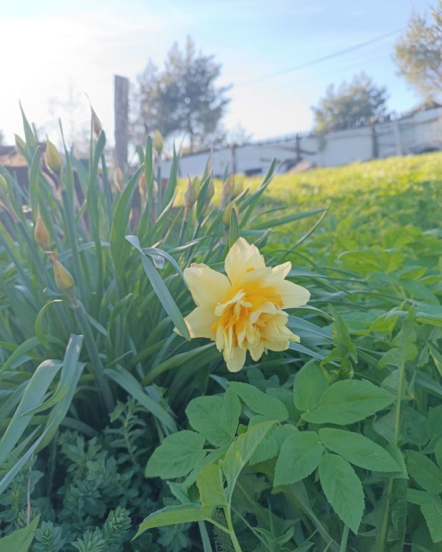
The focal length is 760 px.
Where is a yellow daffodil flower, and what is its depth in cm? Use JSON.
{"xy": [243, 305], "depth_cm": 51.5}
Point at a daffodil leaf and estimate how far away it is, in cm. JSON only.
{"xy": [233, 227], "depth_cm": 60.2}
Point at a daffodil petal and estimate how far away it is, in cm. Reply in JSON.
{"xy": [242, 260], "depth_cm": 53.5}
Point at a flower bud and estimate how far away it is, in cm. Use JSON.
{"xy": [64, 279], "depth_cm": 57.3}
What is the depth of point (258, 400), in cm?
55.6
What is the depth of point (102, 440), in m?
0.67
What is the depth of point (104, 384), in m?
0.66
